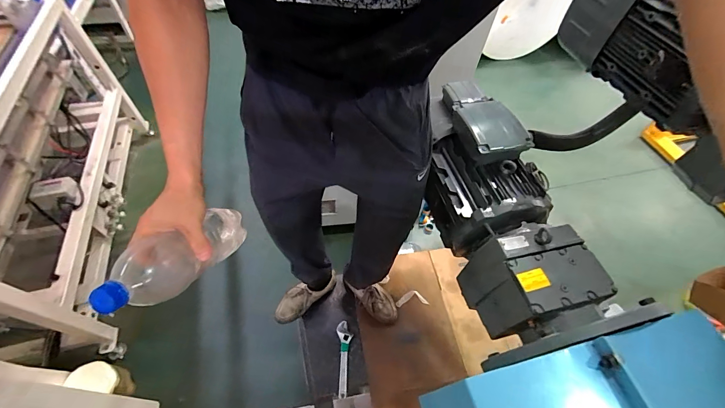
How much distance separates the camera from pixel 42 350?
1.898 m

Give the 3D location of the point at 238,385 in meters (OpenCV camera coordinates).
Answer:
(-0.804, 1.175, 2.065)

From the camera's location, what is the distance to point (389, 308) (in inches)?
47.48

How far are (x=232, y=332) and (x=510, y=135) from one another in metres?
2.277

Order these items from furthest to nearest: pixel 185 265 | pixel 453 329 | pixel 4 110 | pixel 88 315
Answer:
pixel 88 315, pixel 4 110, pixel 453 329, pixel 185 265

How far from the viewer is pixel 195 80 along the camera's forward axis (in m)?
0.426

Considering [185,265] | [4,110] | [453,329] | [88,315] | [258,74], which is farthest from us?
[88,315]

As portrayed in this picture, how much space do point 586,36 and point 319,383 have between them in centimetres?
123.2

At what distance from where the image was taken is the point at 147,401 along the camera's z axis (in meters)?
1.812

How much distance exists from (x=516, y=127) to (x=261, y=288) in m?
2.111

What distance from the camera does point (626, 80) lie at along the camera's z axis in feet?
2.099

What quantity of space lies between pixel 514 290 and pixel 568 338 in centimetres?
10.8

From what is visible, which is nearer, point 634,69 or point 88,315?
point 634,69

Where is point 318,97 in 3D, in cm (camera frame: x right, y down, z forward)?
(-7.7, -18.8, 56.0)

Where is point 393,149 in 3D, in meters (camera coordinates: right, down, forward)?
(0.060, -0.105, 0.619)

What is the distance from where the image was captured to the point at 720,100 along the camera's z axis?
0.219 meters

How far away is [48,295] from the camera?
6.254 feet

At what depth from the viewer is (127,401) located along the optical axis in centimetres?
163.3

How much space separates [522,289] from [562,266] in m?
0.113

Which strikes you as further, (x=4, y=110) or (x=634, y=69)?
(x=4, y=110)

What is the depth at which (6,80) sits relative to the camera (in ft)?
5.954

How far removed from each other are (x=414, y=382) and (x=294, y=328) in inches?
52.28

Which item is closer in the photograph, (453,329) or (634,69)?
(634,69)
